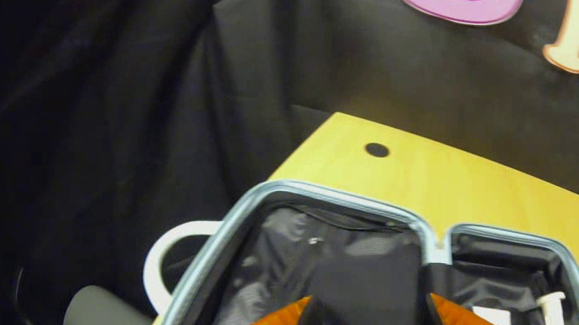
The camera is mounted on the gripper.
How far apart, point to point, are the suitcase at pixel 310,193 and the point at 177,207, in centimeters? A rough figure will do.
52
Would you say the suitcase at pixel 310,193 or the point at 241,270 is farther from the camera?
suitcase at pixel 310,193
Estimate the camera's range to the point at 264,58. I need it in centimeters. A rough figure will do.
65
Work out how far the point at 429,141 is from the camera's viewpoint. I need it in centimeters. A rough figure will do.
59
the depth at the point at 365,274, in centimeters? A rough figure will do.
25
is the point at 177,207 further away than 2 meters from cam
nope
